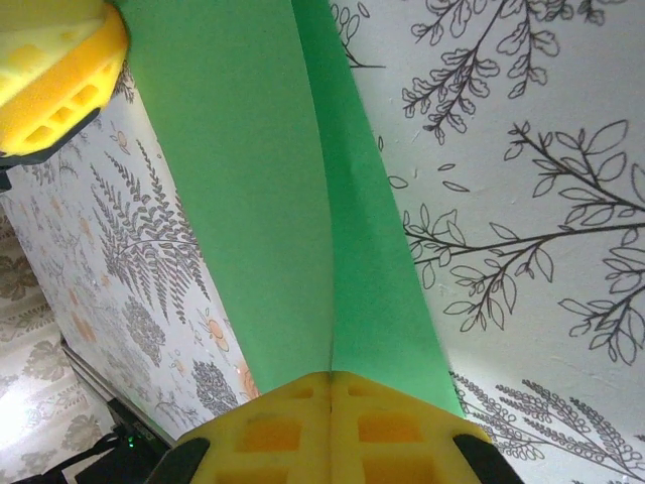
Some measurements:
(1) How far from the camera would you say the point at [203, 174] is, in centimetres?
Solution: 15 cm
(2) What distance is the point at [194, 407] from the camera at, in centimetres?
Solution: 26 cm
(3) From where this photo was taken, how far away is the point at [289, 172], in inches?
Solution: 5 in
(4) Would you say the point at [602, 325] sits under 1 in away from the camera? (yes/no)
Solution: no
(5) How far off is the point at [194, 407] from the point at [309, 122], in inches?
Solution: 9 in
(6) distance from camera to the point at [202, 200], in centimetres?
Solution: 15 cm
